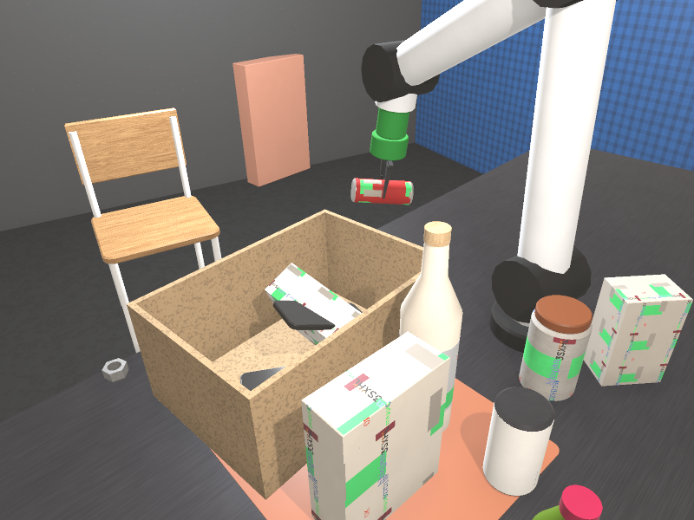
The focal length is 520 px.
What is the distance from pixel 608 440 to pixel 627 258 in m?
0.525

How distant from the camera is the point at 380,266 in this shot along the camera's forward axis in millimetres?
874

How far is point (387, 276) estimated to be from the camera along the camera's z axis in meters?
0.872

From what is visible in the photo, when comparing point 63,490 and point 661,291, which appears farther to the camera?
point 661,291

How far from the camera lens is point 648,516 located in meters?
0.599

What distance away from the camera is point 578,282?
2.648 feet

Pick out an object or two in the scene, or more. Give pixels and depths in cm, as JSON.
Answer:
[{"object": "box", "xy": [376, 432], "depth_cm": 50.4}, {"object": "jar", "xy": [555, 347], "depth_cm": 69.7}, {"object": "can", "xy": [376, 191], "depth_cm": 112.8}]

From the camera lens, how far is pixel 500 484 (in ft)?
2.022

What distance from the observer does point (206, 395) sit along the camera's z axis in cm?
61.8

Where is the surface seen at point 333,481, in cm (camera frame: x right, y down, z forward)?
(-1.4, 22.3, 51.8)

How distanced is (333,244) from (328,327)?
0.820 feet

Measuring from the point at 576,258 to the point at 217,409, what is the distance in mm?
583

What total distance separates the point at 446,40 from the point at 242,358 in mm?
606

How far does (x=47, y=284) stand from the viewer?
2.561 metres

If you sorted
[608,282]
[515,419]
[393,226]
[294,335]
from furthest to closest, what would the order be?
[393,226], [294,335], [608,282], [515,419]

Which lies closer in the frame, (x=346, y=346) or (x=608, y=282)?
(x=346, y=346)

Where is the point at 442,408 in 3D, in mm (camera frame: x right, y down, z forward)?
(110, 170, 590)

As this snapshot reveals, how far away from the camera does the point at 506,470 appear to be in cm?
60.1
